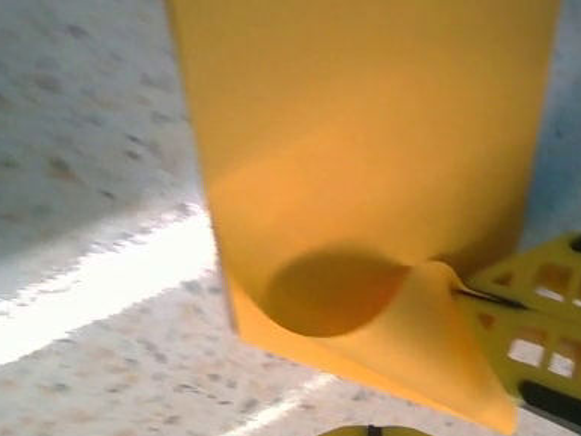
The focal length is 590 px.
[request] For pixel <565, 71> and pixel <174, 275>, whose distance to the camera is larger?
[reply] Pixel <565, 71>
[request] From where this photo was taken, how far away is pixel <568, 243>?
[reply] About 15.8 cm
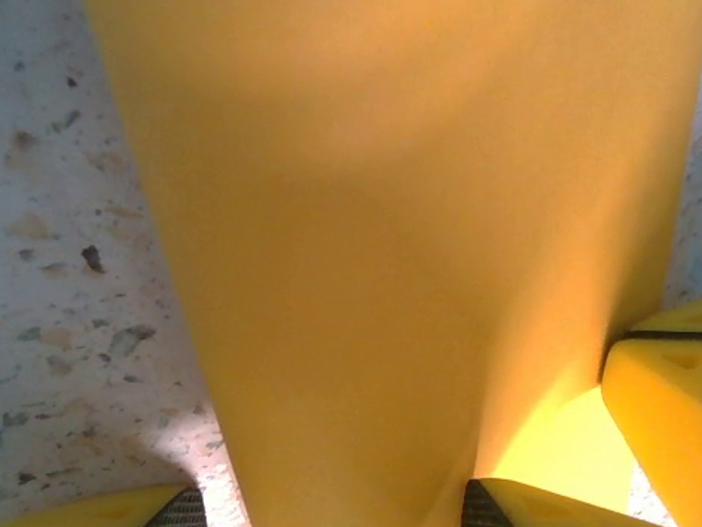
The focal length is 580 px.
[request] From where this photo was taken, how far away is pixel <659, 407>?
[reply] About 10.1 cm
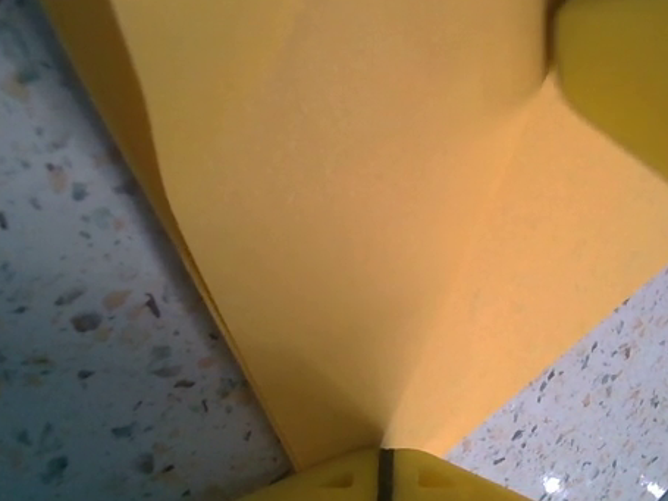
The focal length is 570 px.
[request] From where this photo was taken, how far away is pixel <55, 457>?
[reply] About 6.4 cm
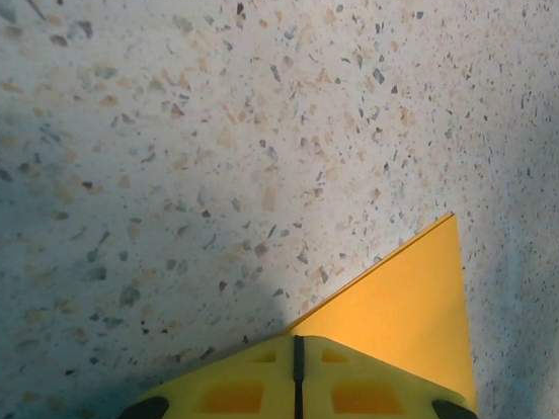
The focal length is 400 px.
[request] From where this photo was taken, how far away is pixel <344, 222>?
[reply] About 10.4 cm
